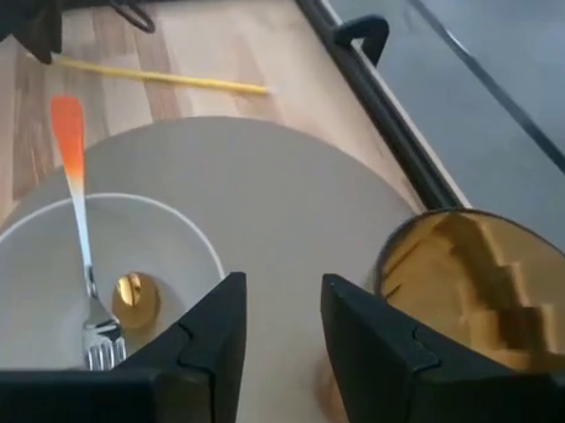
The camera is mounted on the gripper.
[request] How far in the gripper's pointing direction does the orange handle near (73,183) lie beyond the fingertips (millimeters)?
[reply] 148 mm
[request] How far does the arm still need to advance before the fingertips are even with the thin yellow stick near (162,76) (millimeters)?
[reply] 363 mm
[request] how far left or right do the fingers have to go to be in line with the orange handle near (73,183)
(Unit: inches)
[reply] left 4.8 in
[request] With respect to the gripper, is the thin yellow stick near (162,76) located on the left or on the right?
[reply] left
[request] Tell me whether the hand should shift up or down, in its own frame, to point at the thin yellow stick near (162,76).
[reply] up
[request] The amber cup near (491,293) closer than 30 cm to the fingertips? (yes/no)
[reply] yes
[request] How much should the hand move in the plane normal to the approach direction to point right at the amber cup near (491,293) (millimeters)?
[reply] right 96 mm; down 36 mm
